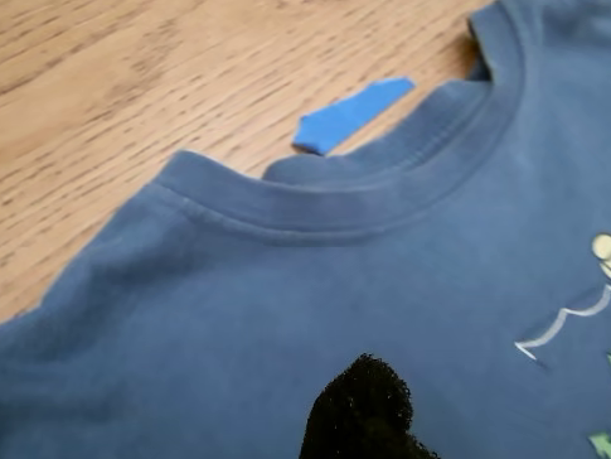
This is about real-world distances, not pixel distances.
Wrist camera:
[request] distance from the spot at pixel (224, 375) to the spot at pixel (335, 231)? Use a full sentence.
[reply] The spot at pixel (335, 231) lies at a distance from the spot at pixel (224, 375) of about 6.4 cm.
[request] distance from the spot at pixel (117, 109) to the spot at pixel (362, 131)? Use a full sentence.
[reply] The spot at pixel (362, 131) lies at a distance from the spot at pixel (117, 109) of about 10.6 cm.
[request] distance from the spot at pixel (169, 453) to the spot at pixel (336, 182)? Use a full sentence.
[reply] The spot at pixel (336, 182) lies at a distance from the spot at pixel (169, 453) of about 10.7 cm.
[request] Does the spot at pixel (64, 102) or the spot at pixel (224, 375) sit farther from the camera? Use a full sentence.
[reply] Comparing the spot at pixel (64, 102) with the spot at pixel (224, 375), the object at greater depth is the spot at pixel (64, 102).
